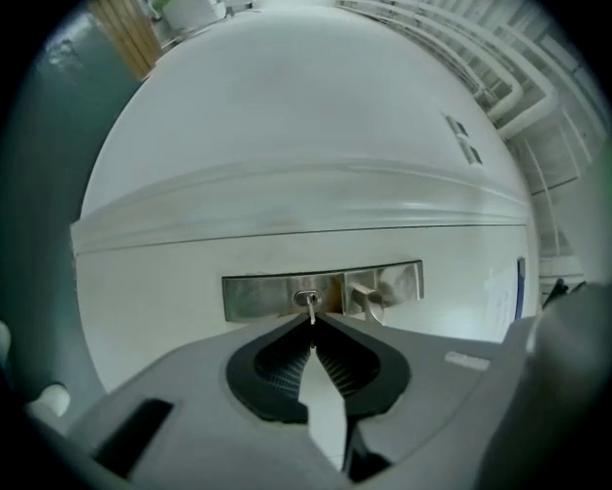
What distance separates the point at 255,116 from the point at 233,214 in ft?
0.583

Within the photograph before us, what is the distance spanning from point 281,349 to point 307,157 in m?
0.217

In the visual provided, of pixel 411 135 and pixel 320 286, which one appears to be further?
pixel 411 135

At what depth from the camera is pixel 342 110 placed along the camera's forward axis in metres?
0.222

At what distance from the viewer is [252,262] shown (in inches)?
7.37

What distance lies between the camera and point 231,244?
188 mm

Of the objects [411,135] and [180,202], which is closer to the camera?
[180,202]

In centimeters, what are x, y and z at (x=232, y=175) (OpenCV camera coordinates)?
(-10.5, -10.0, 18.6)

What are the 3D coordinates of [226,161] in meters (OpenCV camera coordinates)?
(-0.116, -0.122, 0.183)

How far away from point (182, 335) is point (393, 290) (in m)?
0.338

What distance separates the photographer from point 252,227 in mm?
194

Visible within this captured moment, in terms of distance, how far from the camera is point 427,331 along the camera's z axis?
0.211 m

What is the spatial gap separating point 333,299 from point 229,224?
0.579 feet

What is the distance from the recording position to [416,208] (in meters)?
0.221

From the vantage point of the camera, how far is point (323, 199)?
20.2 cm

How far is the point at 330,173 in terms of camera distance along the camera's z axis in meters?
0.195

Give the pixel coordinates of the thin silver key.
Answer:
[311,309]
